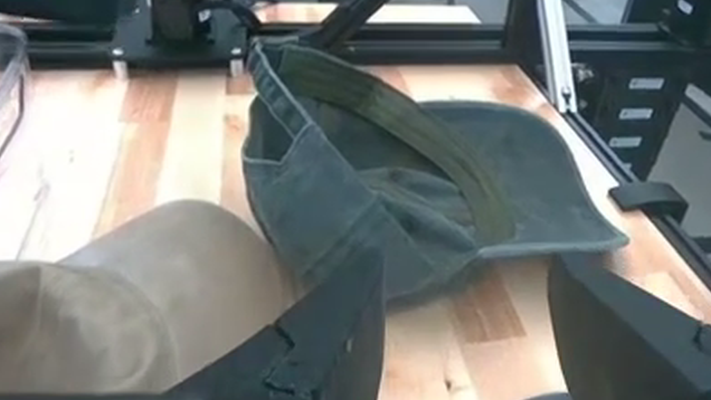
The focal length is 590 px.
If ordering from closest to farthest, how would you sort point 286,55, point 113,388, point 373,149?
point 113,388
point 286,55
point 373,149

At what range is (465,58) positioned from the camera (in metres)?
0.652

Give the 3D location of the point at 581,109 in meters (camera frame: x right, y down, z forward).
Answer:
(0.284, -0.113, 0.705)

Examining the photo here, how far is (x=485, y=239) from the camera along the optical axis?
0.406 metres

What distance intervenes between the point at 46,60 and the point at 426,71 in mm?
381

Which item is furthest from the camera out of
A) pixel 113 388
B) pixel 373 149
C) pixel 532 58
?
pixel 532 58

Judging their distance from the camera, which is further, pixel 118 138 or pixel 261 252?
pixel 118 138

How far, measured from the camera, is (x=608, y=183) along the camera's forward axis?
1.555 feet

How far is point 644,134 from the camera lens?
0.738 meters

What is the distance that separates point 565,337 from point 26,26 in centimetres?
68.8

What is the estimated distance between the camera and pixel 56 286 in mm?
290

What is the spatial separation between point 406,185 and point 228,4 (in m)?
0.322

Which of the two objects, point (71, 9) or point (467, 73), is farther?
point (467, 73)

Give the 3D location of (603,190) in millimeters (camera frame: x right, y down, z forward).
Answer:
(206, -7, 467)

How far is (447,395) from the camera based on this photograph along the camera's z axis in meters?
0.316

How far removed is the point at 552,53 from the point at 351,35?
21.3 centimetres

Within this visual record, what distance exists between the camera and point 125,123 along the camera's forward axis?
0.523 meters

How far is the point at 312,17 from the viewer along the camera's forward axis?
2.405 ft

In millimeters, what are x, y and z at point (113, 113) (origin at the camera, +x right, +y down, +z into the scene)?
(-211, -77, 536)

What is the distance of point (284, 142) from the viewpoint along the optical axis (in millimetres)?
348

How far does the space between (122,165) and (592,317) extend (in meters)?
0.448

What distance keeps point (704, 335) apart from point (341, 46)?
0.590 metres

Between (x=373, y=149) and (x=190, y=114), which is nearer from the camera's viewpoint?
(x=373, y=149)
